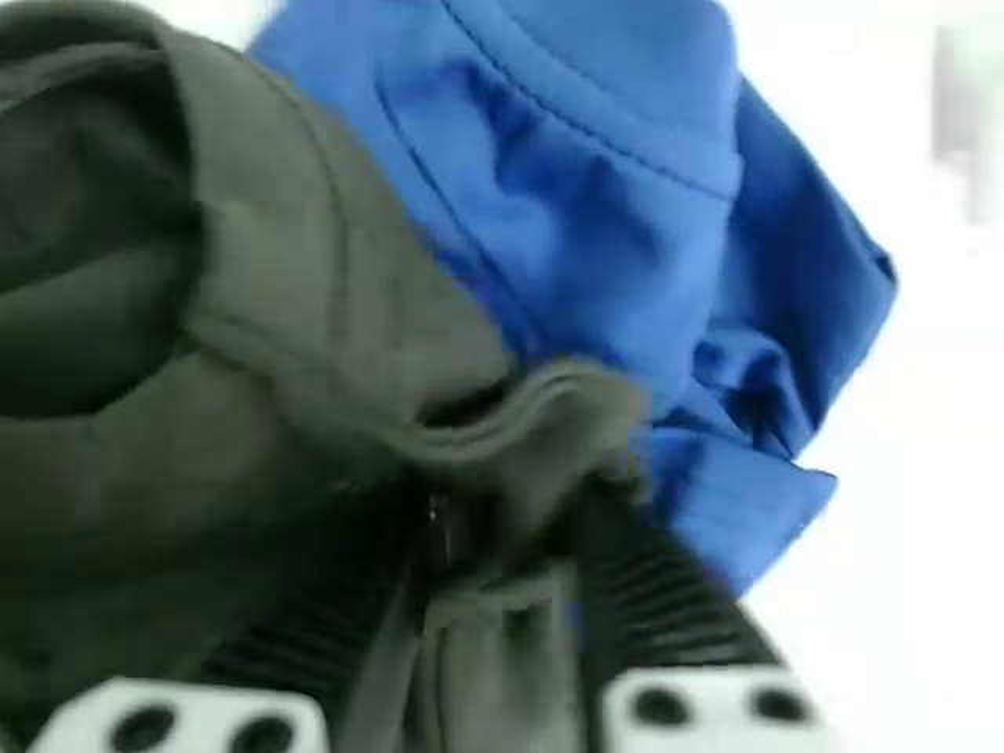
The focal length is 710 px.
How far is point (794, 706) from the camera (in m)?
0.07
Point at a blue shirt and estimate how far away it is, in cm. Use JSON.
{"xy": [659, 236], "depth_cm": 12.4}
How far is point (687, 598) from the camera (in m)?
0.09
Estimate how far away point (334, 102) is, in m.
0.12
